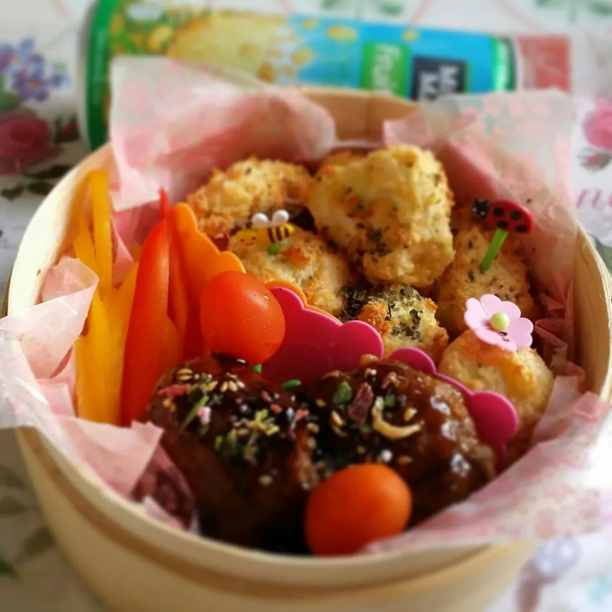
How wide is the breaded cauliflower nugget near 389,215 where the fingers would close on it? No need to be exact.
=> 3 cm
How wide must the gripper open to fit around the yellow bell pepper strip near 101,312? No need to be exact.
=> 1 cm
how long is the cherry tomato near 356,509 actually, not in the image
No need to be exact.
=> 2 cm
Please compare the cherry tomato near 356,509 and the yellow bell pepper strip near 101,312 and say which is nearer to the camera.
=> the cherry tomato
